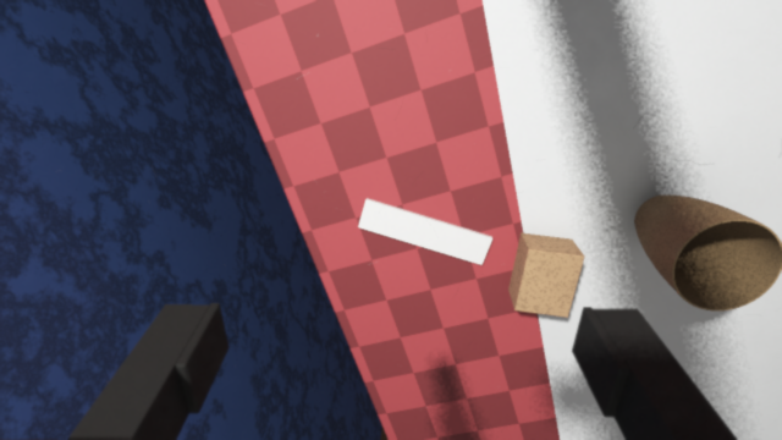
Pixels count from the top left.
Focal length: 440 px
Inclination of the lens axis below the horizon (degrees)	69°
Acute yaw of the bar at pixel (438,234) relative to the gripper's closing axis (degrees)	16°
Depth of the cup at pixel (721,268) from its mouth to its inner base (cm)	9.1 cm
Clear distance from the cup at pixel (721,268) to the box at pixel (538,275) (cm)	4.5 cm
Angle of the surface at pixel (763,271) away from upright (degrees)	1°
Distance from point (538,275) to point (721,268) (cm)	13.8 cm
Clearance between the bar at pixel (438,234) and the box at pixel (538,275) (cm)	2.5 cm
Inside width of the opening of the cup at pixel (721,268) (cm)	6.8 cm
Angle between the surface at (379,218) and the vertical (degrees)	90°
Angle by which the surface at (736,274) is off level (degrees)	87°
